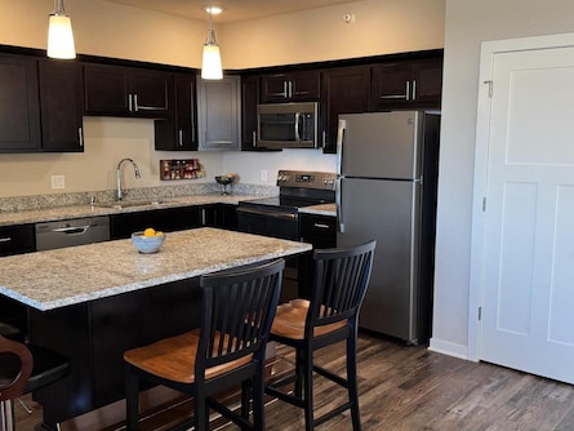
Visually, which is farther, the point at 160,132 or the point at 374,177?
the point at 160,132

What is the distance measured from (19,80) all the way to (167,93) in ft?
4.46

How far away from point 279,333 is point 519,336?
1.85m

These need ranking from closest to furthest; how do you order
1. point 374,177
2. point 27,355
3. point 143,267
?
point 27,355 → point 143,267 → point 374,177

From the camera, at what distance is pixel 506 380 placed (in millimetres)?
3582

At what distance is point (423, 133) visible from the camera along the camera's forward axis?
13.2 feet

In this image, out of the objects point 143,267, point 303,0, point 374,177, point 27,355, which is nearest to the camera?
point 27,355

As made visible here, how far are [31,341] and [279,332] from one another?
50.7 inches

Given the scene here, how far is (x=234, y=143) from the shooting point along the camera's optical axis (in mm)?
5805

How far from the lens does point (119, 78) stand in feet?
16.3

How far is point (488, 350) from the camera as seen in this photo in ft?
12.5

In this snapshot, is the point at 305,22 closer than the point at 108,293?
No

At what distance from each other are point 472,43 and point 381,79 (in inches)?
41.1

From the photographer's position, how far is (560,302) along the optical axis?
3473 millimetres

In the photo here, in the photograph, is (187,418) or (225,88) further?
(225,88)

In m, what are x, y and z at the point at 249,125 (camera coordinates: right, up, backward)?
(-0.38, 0.92, -5.73)

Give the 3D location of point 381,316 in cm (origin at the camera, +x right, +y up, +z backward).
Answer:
(73, -78, -431)

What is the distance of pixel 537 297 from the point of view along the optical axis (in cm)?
357

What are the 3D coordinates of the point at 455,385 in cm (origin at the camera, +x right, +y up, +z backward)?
(107, -107, -351)

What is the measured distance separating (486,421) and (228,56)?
15.2ft

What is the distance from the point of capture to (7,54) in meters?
4.29

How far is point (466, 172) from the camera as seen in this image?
3.79 m

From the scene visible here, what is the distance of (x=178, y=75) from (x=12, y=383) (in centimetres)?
392
